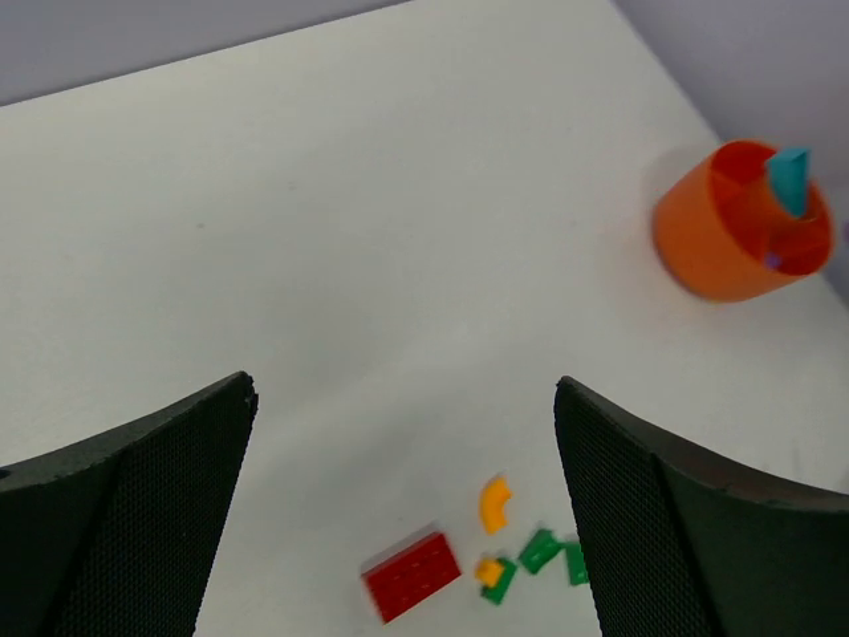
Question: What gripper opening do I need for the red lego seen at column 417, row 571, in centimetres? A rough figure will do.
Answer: 4 centimetres

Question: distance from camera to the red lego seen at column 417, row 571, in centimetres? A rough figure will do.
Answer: 36 centimetres

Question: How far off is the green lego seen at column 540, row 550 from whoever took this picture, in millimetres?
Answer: 400 millimetres

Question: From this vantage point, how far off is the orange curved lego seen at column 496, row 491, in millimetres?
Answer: 408 millimetres

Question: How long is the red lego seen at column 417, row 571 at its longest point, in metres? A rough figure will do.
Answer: 0.06 metres

